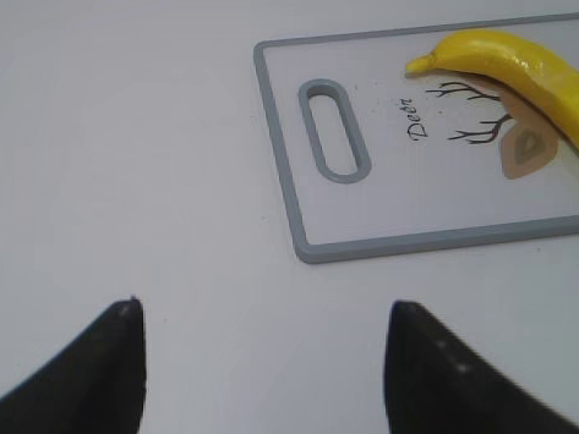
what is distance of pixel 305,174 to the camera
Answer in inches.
roughly 17.3 in
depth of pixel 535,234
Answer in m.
roughly 0.420 m
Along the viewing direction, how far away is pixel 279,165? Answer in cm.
roughly 44.2 cm
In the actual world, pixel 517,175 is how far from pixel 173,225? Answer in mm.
roughly 249 mm
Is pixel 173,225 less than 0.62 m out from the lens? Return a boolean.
true
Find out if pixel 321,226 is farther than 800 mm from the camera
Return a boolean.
false
